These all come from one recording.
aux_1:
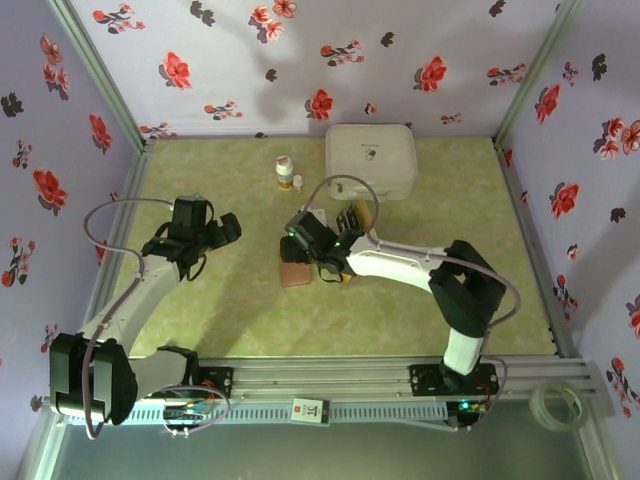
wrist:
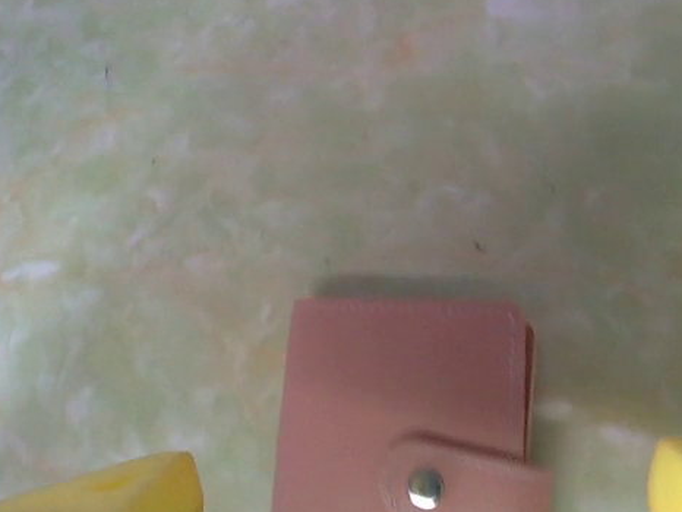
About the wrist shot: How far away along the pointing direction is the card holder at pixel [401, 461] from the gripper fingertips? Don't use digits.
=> five centimetres
